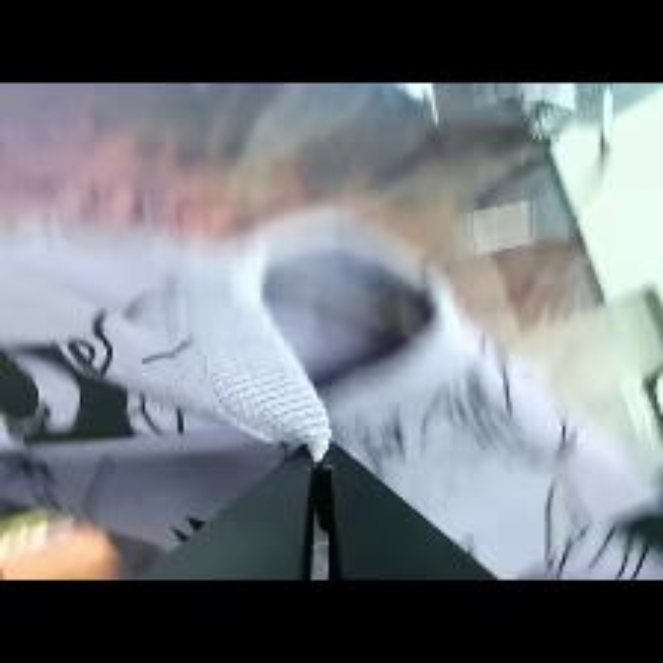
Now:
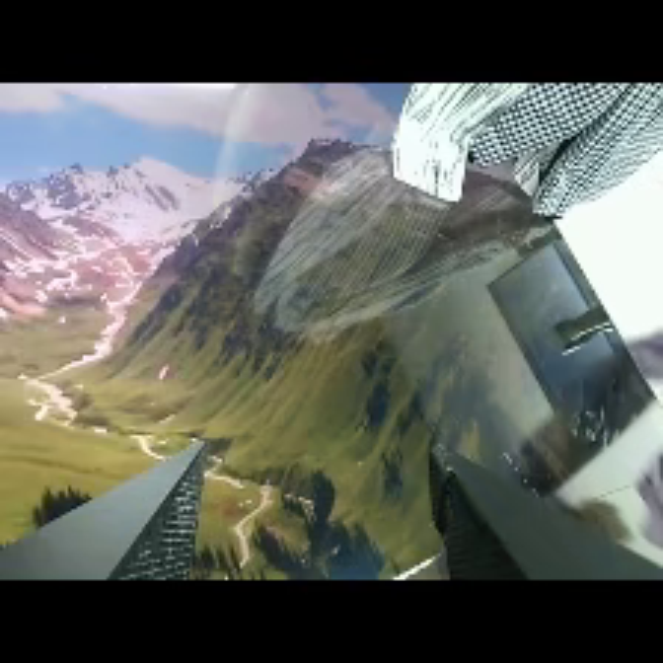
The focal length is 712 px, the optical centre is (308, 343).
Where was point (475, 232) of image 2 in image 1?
[463, 134]
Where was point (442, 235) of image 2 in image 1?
[428, 132]
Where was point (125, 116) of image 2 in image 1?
out of view
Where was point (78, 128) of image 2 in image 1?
out of view
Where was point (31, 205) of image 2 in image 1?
out of view
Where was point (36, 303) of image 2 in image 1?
out of view
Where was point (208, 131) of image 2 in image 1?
out of view
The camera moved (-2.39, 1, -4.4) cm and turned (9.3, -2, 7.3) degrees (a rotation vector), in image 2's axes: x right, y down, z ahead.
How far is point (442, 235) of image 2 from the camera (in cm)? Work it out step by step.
Match in image 1: (428, 132)
Lens distortion: small
With the camera's turn undone = (428, 132) rotated by (-9.3, 2, -7.3) degrees = (429, 237)
Parallax in x = 429 − 442 = -13 px
Pixels from centre = 429 − 308 = 121 px
Depth = (focal length × move right − pixels from centre × move ahead) ÷ parallax = (712 × (-2.39) − 121 × (-4.4)) ÷ (-13) = (-1701.68 − (-532.4)) ÷ (-13) = -1169.28 ÷ (-13) = 89.9 cm
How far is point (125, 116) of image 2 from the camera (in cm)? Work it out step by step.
Match in image 1: out of view, so can't triangulate
Estimated depth ≈ 64.9 cm
